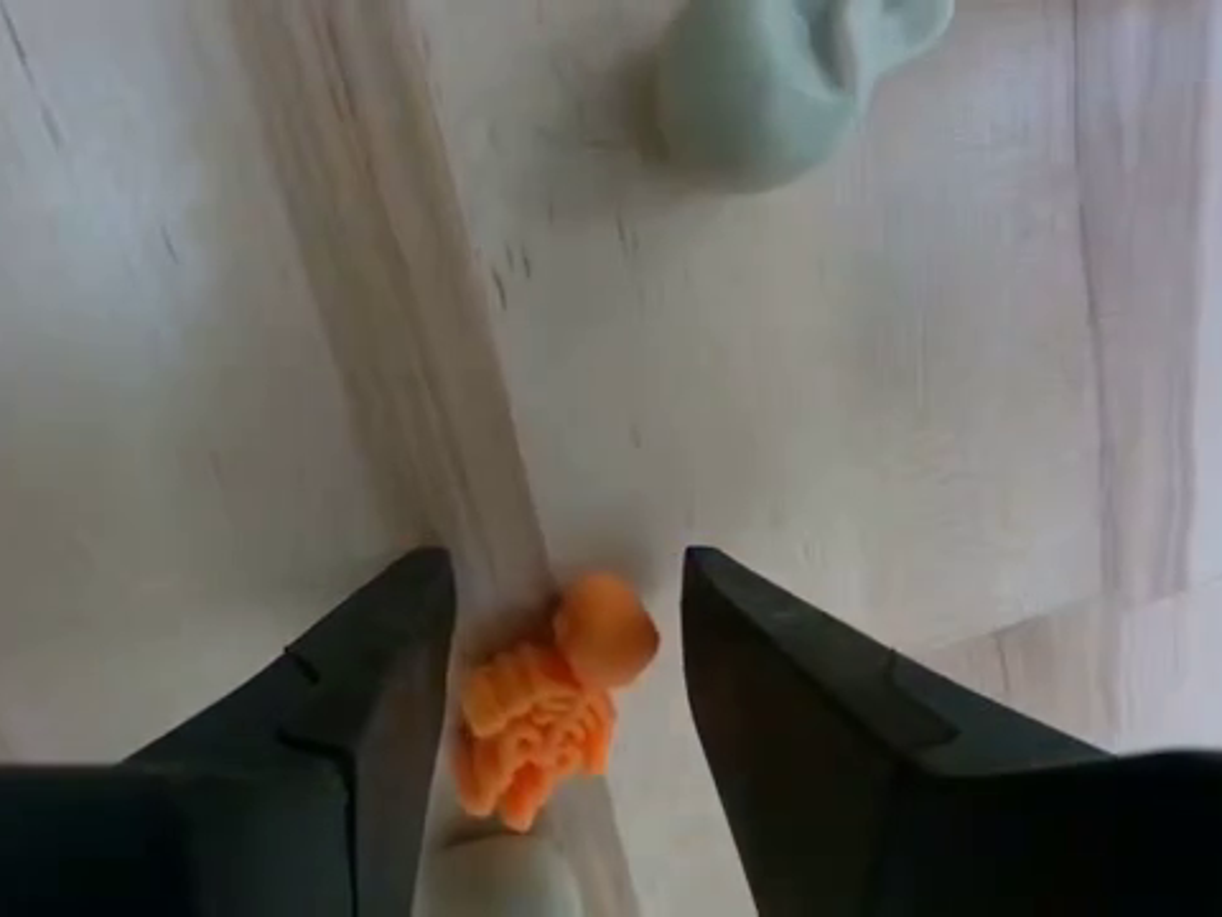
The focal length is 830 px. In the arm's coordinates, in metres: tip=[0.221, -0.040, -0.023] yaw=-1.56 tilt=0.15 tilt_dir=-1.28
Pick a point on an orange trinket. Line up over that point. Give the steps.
Orange trinket: at (558, 704)
Going straight down, the gripper lands at: (582, 594)
Error right in the image ≈ -0.006 m
Error up in the image ≈ -0.006 m
Image right, in the arm's axes = (cos(yaw), sin(yaw)) = (cos(-1.56), sin(-1.56)) = (0.011, -1.000)
Image up, in the arm's axes = (-sin(yaw), cos(yaw)) = (1.000, 0.011)
Move = error right · image right + error up · image up = -0.006 · (0.011, -1.000) + (-0.006) · (1.000, 0.011) = (-0.006, 0.006) m
New position = tip + move = (0.221, -0.040) + (-0.006, 0.006) = (0.215, -0.034) m
Length of the move = √((-0.006)² + 0.006²) = 0.008 m
Lined up already (within 0.02 m)? 0.008 < 0.02, so yes
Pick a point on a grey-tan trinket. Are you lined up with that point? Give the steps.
Grey-tan trinket: at (787, 87)
Going straight down, the gripper lands at: (582, 594)
Error right in the image ≈ 0.013 m
Error up in the image ≈ 0.060 m
Image right, in the arm's axes = (cos(yaw), sin(yaw)) = (cos(-1.56), sin(-1.56)) = (0.011, -1.000)
Image up, in the arm's axes = (-sin(yaw), cos(yaw)) = (1.000, 0.011)
Move = error right · image right + error up · image up = 0.013 · (0.011, -1.000) + 0.060 · (1.000, 0.011) = (0.060, -0.012) m
New position = tip + move = (0.221, -0.040) + (0.060, -0.012) = (0.281, -0.052) m
Length of the move = √(0.060² + (-0.012)²) = 0.061 m
Lined up (within 0.02 m)? 0.061 ≥ 0.02, so no
